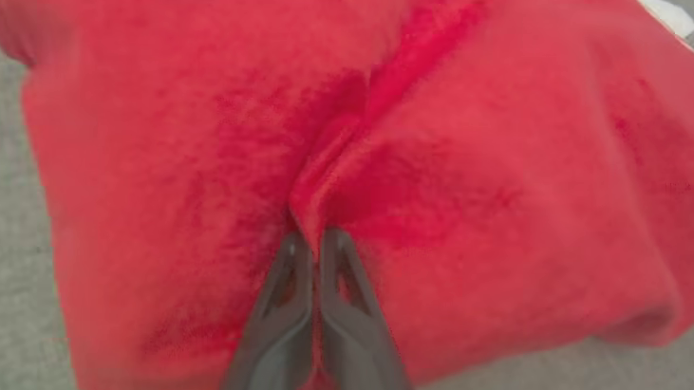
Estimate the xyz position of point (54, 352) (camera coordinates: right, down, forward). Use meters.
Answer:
(-0.070, 0.038, 0.107)

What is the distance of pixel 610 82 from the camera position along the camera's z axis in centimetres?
13.3

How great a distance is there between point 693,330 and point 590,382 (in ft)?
0.174

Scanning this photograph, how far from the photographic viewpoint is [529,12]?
0.423 feet

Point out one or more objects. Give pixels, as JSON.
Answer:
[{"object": "red garment", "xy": [493, 120]}]

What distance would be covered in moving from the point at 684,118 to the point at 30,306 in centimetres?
18.5

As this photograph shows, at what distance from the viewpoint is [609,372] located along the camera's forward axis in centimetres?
14.4

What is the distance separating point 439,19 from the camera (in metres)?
0.129

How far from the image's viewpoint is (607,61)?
0.438ft

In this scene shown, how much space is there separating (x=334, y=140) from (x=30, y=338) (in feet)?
0.283

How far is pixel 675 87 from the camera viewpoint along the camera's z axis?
14.0 centimetres

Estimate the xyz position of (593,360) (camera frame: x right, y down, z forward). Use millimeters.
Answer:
(77, 52, 144)

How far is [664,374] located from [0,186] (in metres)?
0.210

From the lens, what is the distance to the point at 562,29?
12.7cm

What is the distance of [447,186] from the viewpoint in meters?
0.105
